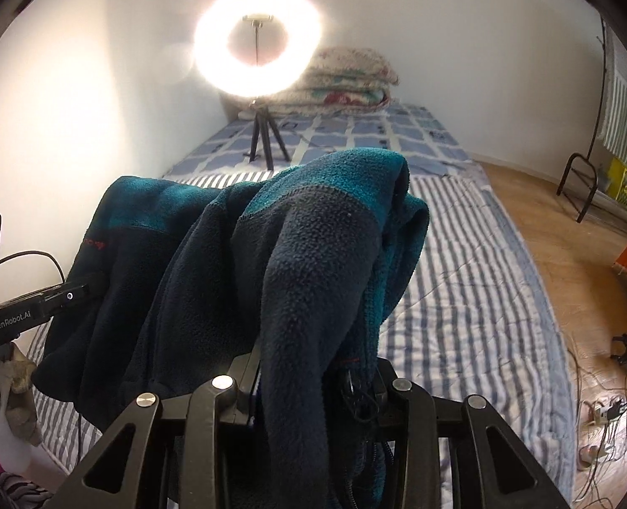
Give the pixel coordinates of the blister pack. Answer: not visible
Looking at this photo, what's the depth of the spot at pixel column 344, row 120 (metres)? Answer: 0.95 m
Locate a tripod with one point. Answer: column 265, row 135
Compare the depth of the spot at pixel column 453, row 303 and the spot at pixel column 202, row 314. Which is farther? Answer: the spot at pixel column 453, row 303
